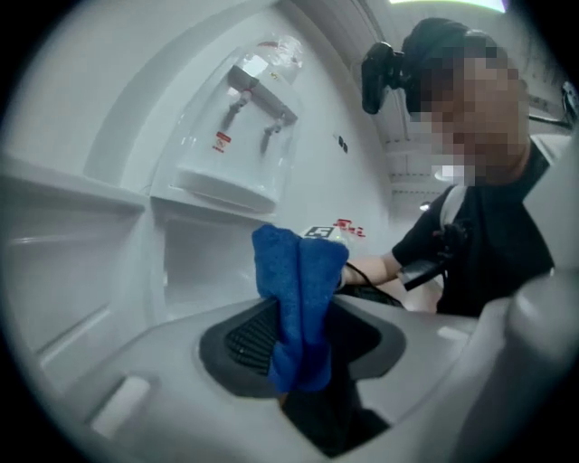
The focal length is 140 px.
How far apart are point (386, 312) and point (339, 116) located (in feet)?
5.730

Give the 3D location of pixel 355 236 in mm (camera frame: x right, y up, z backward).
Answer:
(545, -57, -1128)

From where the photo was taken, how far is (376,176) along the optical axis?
2301mm

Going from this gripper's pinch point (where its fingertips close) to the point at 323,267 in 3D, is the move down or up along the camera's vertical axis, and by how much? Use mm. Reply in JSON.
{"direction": "up", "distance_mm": 29}

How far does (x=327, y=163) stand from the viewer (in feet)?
3.410

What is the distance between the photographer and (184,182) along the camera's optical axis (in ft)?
0.600

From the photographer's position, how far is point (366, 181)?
6.023 feet

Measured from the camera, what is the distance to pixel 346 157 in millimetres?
1289

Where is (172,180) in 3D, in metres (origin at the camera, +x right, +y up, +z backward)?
(-0.196, 0.080, -0.171)

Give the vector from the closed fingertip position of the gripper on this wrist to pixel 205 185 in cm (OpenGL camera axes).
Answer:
(-15.9, 13.0, -9.6)

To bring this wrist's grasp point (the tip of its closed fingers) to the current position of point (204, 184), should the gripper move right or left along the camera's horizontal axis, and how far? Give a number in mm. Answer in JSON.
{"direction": "left", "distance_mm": 160}

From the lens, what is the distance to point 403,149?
2.706m

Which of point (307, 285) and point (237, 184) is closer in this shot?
point (307, 285)

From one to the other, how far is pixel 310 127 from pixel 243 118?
802mm

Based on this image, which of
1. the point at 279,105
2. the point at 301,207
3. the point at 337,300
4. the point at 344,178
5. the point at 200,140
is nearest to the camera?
the point at 337,300

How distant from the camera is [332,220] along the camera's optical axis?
116.8 centimetres

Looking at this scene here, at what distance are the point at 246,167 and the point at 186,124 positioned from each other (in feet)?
0.516

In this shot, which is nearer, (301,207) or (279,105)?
(279,105)

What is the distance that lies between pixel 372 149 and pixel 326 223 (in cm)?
206.2

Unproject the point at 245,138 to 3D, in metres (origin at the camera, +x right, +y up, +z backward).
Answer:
(-0.116, 0.221, -0.284)

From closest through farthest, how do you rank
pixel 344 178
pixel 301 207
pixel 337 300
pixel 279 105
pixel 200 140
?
pixel 337 300
pixel 200 140
pixel 279 105
pixel 301 207
pixel 344 178

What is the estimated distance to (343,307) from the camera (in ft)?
0.233

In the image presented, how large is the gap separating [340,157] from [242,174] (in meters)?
1.221

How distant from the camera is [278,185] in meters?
0.359

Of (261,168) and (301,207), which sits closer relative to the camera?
(261,168)

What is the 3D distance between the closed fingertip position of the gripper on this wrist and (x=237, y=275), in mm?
339
